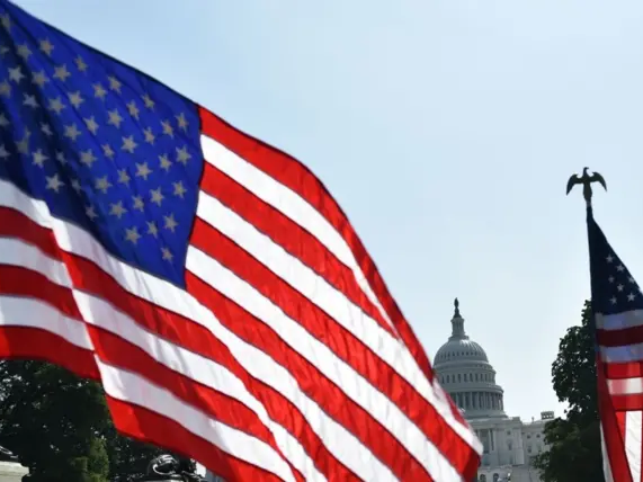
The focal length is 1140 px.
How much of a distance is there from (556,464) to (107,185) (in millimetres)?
42799

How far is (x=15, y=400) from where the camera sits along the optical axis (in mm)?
40552

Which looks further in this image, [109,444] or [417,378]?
[109,444]

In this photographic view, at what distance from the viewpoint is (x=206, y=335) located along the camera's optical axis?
721 cm

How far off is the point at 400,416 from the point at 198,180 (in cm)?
226

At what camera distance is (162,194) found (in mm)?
7316

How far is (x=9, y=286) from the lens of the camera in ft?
22.3

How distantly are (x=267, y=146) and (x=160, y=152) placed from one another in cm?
88

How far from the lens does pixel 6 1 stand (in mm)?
6860

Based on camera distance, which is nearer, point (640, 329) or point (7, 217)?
point (7, 217)

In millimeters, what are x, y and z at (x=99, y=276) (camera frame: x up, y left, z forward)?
(-217, 1355, 6987)

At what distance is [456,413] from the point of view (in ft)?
28.0

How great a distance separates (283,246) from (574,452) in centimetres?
4081

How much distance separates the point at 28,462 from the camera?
38.3 meters

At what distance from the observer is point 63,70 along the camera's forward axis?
277 inches

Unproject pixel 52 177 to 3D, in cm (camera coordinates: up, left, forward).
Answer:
(39, 165, 701)

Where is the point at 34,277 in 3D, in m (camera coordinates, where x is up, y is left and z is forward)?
(-0.22, 1.73, 6.91)

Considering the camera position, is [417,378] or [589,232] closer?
[417,378]

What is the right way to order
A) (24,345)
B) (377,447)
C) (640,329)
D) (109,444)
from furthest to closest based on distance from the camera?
(109,444) > (640,329) > (377,447) > (24,345)

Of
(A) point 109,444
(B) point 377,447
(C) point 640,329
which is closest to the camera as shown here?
(B) point 377,447

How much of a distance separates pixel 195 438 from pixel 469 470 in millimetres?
2474

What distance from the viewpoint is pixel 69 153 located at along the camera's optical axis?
23.0 ft

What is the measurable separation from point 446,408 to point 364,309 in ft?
3.24
